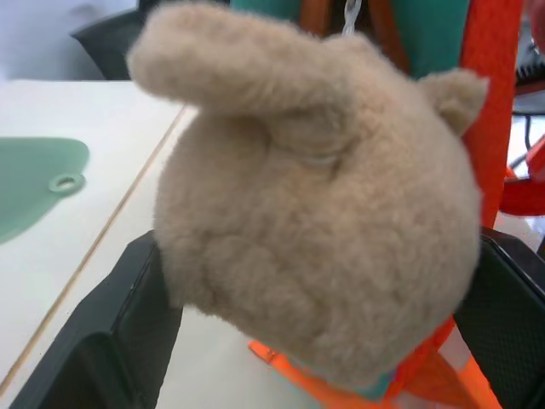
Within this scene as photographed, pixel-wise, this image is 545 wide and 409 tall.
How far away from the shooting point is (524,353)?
64mm

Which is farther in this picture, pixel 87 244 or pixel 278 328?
pixel 87 244

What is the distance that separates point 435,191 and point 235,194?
3.7 centimetres

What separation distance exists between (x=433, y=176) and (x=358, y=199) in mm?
15

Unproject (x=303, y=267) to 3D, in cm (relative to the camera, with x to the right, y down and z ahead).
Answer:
(0.6, 1.1, 6.1)

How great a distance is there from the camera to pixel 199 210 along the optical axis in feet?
0.216

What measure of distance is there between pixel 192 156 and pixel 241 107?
0.051ft

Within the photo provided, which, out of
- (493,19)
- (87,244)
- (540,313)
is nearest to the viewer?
(540,313)

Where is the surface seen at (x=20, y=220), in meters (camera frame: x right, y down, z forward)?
(-0.265, 0.015, 0.348)

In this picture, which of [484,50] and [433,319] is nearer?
[433,319]

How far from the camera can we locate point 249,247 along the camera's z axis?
64mm

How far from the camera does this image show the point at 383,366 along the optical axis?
0.212 feet

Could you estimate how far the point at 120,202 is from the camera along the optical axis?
0.369 m

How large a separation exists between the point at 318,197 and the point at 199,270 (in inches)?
1.13

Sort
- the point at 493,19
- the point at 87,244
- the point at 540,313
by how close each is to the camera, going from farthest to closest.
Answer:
the point at 87,244 > the point at 493,19 > the point at 540,313

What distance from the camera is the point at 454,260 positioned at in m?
0.064

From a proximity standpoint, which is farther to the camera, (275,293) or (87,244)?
(87,244)

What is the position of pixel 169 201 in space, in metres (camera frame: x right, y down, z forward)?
(-0.021, -0.001, 0.069)

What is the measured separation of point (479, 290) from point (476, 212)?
0.019m

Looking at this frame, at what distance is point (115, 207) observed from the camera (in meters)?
0.363

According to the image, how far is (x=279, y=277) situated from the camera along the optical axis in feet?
0.205

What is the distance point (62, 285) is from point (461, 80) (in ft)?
1.060

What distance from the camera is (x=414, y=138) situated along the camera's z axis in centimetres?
6.2
